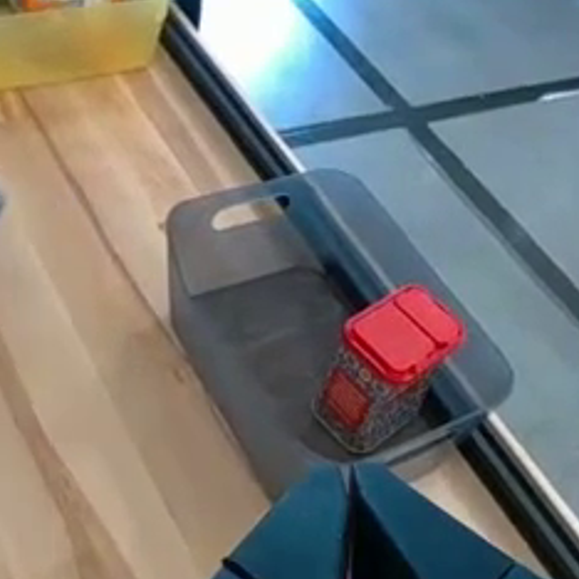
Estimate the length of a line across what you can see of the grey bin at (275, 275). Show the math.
Physical size: about 20.0 cm
Opposite edges: (249, 188), (413, 473)
Apparent size = sqrt((413 - 249)^2 + (473 - 188)^2) = 329 px
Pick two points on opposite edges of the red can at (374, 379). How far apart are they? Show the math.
Physical size: about 10.3 cm
Opposite edges: (336, 439), (430, 293)
Apparent size = sqrt((430 - 336)^2 + (439 - 293)^2) = 174 px
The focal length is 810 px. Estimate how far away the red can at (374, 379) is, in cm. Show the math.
Depth = focal length * physical size / apparent size = 810 * 10.3 / 174 = 47.9 cm
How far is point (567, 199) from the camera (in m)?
2.16
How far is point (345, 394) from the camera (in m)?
0.46
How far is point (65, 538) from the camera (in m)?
0.43
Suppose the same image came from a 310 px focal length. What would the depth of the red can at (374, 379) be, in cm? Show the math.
Depth = focal length * physical size / apparent size = 310 * 10.3 / 174 = 18.4 cm
